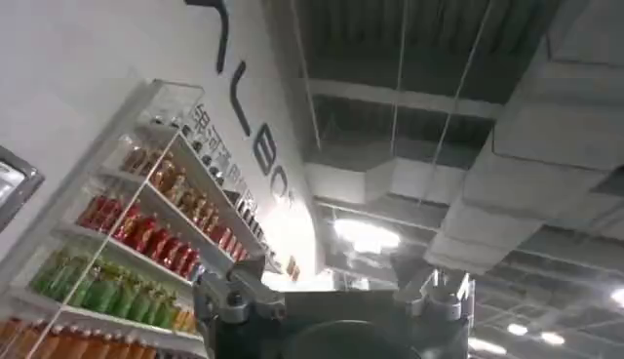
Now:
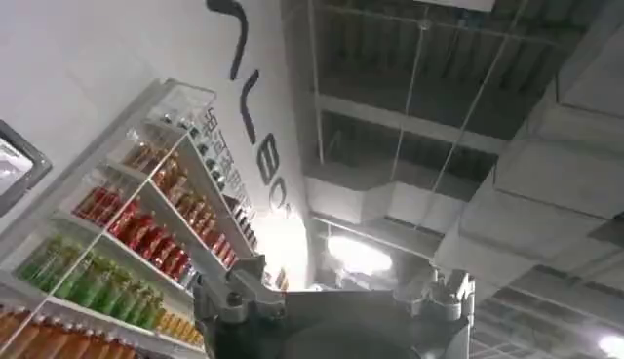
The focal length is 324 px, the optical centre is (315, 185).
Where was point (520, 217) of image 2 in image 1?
[522, 180]
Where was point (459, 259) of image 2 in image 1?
[466, 229]
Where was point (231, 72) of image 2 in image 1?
[217, 66]
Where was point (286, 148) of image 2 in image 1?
[282, 137]
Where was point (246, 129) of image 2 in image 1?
[239, 121]
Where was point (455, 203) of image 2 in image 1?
[457, 173]
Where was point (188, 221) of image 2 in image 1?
[192, 220]
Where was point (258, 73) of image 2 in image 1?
[245, 64]
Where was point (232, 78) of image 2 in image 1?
[219, 71]
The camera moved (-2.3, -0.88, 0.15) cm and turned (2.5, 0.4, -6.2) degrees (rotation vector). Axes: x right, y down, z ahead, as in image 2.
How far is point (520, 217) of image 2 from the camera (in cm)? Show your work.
In image 1: (522, 180)
Lens distortion: small
Without the rotation = (522, 180) rotated by (-2.5, -0.4, 6.2) degrees = (518, 216)
Shift in x = 518 − 520 = -2 px, too small to triangulate
Depth ≈ 379.7 cm
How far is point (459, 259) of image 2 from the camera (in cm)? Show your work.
In image 1: (466, 229)
Lens distortion: small
Without the rotation = (466, 229) rotated by (-2.5, -0.4, 6.2) degrees = (458, 259)
Shift in x = 458 − 459 = -1 px, too small to triangulate
Depth ≈ 518.5 cm
